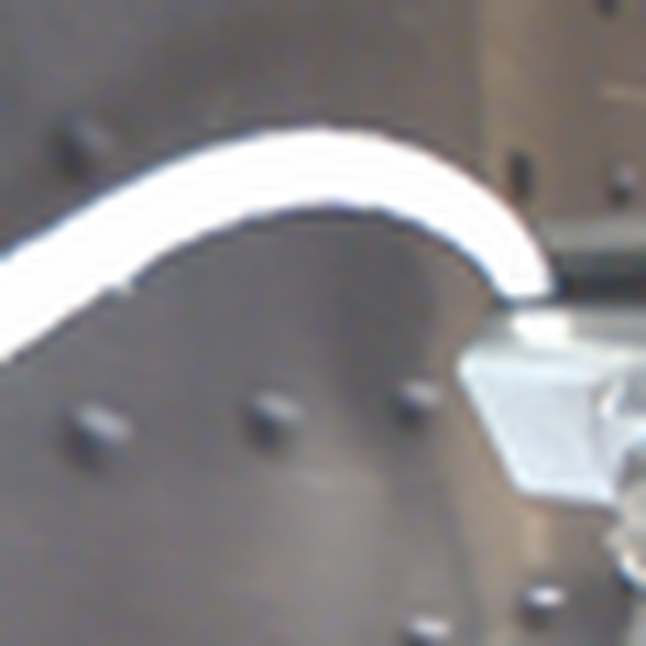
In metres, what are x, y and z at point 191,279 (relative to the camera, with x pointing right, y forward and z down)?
(-0.016, 0.139, -0.004)

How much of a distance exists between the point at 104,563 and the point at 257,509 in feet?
0.072

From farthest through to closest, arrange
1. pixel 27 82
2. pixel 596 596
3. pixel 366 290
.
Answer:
1. pixel 596 596
2. pixel 366 290
3. pixel 27 82

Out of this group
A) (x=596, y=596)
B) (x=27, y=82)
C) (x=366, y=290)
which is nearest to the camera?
(x=27, y=82)

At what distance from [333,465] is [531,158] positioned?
53 millimetres

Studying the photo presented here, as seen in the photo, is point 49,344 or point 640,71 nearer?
point 49,344

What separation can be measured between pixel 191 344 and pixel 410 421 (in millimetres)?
38

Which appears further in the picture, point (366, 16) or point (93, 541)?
point (366, 16)

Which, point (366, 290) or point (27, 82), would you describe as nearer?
point (27, 82)

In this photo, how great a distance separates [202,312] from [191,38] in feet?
0.083

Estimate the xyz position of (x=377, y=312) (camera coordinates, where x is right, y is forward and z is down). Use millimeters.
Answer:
(7, 158, -1)

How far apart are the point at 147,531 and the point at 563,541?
0.245 ft

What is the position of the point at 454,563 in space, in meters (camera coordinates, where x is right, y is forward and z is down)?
(0.019, 0.165, 0.026)

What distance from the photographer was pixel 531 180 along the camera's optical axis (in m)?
0.179

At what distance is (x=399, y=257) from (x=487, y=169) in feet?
0.068

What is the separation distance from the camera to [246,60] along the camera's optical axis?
5.74 inches

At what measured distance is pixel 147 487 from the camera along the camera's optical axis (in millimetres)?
134

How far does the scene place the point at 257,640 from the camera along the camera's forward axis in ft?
0.470

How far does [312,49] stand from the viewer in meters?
0.152

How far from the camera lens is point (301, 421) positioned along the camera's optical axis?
0.149 meters

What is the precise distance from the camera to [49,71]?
129mm

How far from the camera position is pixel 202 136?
14.1 cm

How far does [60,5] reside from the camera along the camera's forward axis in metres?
0.130
